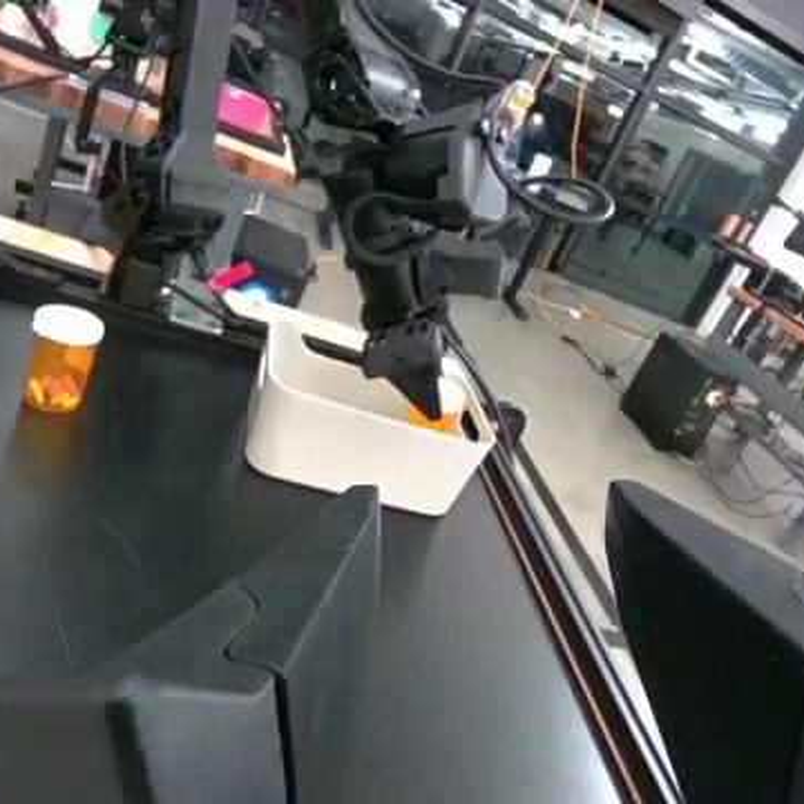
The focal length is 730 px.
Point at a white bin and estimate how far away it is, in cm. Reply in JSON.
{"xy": [333, 438], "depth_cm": 55.7}
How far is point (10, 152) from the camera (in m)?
2.41
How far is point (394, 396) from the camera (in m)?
0.68
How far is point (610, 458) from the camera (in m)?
3.34
